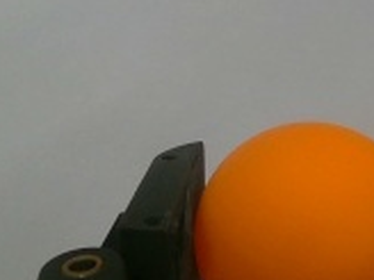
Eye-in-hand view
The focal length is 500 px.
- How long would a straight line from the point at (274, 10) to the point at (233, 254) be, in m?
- Around 0.216 m, point to point.
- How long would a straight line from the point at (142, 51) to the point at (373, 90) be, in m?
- Around 0.120 m, point to point.
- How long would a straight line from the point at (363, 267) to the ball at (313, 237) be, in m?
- Around 0.009 m, point to point.
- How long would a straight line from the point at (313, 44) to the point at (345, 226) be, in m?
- Around 0.205 m, point to point.
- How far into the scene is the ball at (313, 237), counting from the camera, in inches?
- It's about 2.9 in away.
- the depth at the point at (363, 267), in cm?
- Looks like 7.3 cm.
